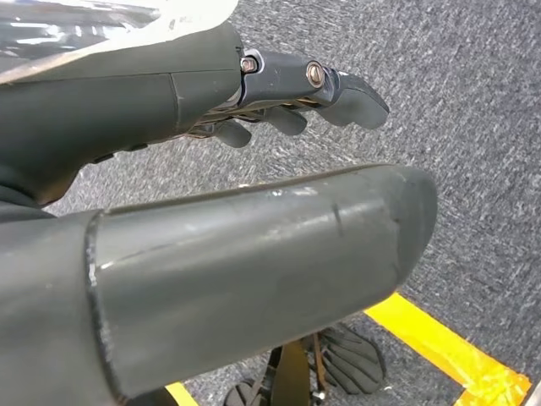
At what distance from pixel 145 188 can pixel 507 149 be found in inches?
31.96

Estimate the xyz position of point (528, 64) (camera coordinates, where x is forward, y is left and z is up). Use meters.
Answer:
(0.594, -0.440, 0.236)

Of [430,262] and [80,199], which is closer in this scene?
[430,262]

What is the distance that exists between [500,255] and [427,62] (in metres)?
0.38

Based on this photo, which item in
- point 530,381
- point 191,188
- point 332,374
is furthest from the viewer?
point 191,188

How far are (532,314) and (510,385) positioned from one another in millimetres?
112

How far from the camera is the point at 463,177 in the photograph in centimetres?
60.9

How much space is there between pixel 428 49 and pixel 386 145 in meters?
0.20

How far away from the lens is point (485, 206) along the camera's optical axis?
22.92 inches

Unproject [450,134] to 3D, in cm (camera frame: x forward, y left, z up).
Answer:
(63.3, -32.2, 12.2)

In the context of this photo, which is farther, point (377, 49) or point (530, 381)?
point (377, 49)

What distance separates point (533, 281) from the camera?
0.53 metres

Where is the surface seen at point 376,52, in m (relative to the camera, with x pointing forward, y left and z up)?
(0.735, -0.217, 0.307)

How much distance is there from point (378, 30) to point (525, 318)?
595 mm

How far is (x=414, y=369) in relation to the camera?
0.59m

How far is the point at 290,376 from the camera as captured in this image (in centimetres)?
42.8

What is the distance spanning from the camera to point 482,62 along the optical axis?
0.63 meters

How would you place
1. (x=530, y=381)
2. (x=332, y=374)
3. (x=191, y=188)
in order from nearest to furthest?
(x=530, y=381) → (x=332, y=374) → (x=191, y=188)

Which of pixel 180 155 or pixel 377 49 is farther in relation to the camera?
pixel 180 155

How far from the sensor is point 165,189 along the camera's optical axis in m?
0.93

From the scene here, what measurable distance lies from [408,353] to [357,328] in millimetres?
96

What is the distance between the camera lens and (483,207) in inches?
23.00

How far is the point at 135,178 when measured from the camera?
0.98 meters
